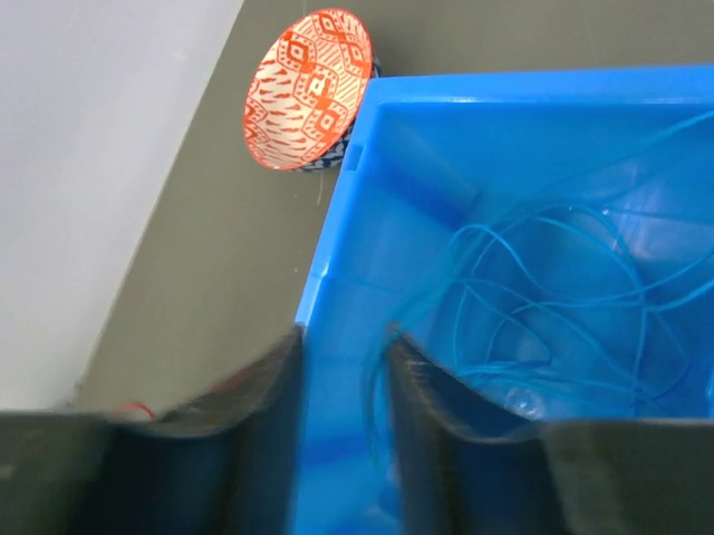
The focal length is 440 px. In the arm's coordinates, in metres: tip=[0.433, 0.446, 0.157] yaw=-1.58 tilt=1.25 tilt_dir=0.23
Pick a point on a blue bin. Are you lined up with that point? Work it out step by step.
Blue bin: at (450, 153)
Going straight down, the gripper lands at: (478, 361)
Error right in the picture: about 0.019 m, ignoring height (the point only appears left of the landing spot because of the viewpoint)
Error up in the picture: about 0.091 m
Picture right, in the arm's axes = (cos(yaw), sin(yaw)) = (cos(-1.58), sin(-1.58)) = (-0.009, -1.000)
Picture up, in the arm's axes = (-sin(yaw), cos(yaw)) = (1.000, -0.009)
Move = error right * picture right + error up * picture up = 0.019 * (-0.009, -1.000) + 0.091 * (1.000, -0.009) = (0.091, -0.020) m
Target = tip + move = (0.433, 0.446) + (0.091, -0.020) = (0.524, 0.426) m
Length of the move = sqrt(0.091^2 + (-0.020)^2) = 0.093 m
Lined up (within 0.02 m)? 0.093 >= 0.02, so no
